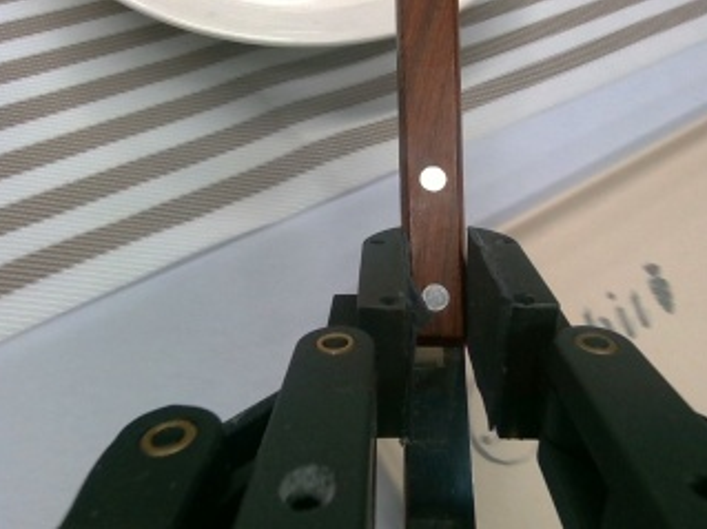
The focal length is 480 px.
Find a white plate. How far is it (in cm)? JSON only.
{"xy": [271, 21], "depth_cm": 18.2}
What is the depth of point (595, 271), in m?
0.183
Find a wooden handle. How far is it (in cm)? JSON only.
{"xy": [431, 118], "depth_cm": 9.9}
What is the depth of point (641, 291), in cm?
18.2
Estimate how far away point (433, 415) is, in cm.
8.9
